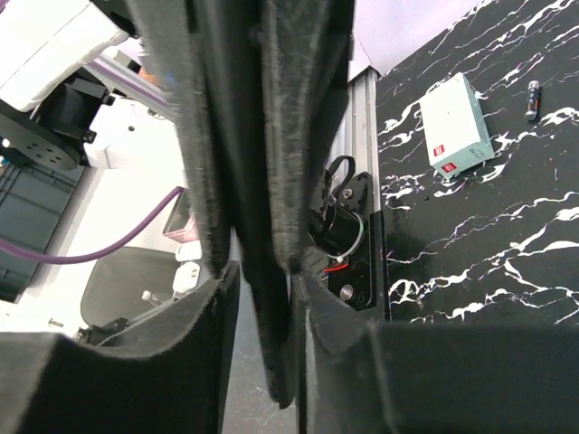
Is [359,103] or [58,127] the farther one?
[359,103]

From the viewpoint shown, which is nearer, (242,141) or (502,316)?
(242,141)

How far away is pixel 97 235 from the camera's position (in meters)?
2.127

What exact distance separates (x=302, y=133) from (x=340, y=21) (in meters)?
0.051

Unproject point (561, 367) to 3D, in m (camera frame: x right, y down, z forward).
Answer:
(0.022, 0.012, 0.032)

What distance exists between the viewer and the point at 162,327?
0.081 metres

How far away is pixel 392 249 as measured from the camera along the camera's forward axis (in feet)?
1.508

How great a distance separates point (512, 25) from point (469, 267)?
12.08 inches

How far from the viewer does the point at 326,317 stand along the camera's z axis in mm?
87

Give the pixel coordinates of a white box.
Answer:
(452, 136)

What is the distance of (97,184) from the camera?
7.395ft

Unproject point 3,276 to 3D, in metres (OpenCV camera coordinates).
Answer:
(-1.431, 0.296, 1.914)

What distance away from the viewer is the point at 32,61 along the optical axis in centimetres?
29.1

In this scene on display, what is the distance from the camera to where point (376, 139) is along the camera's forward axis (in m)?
0.575

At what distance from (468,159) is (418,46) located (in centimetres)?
28.1

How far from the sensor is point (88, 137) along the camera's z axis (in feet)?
1.232

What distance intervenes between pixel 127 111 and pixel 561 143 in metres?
0.418

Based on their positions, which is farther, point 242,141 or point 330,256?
point 330,256
